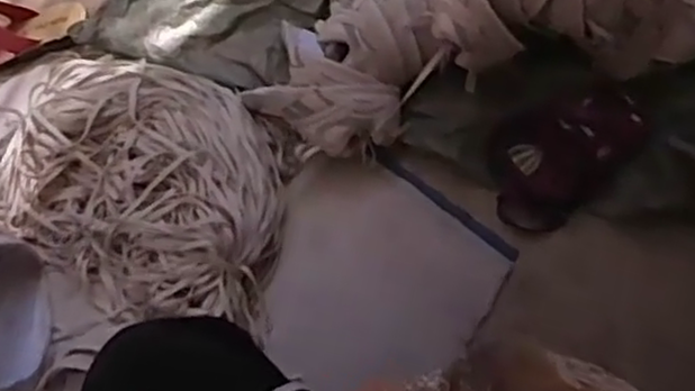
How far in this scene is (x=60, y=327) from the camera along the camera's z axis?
1.006 meters

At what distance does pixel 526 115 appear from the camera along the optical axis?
1083 millimetres

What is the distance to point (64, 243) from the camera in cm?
102.8

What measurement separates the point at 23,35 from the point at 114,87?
23.5 centimetres

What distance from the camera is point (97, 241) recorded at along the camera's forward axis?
1022 mm

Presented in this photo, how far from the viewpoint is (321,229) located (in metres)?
1.104

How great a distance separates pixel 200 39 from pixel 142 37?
84mm

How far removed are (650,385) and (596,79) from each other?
1.363 ft

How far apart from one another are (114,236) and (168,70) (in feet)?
0.804

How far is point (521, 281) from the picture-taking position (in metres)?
1.012

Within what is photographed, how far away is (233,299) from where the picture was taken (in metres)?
0.955

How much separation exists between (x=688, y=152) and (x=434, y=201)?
1.088 ft

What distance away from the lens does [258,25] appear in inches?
46.34

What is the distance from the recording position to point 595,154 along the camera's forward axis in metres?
1.024

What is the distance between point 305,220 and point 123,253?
251 mm

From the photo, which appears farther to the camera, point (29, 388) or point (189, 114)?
point (189, 114)

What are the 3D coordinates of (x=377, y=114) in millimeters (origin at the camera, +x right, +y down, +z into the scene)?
(39, -107, 1014)

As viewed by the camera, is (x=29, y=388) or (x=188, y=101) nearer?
(x=29, y=388)

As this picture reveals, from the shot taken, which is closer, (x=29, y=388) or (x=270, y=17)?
(x=29, y=388)

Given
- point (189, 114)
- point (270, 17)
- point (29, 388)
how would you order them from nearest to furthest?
point (29, 388) < point (189, 114) < point (270, 17)

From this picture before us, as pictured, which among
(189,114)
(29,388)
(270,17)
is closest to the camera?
(29,388)

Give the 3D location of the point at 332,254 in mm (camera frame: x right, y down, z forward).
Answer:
(-21, 83, 1103)

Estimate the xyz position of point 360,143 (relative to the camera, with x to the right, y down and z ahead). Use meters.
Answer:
(0.017, -0.070, 1.035)
